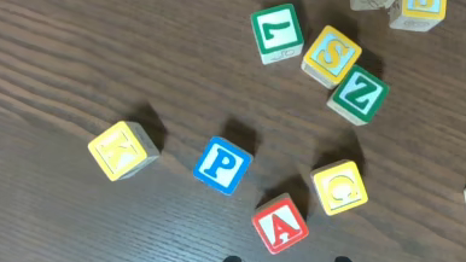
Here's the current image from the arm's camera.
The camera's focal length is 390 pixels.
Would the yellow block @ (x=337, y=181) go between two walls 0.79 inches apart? no
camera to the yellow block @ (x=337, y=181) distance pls 26.4 centimeters
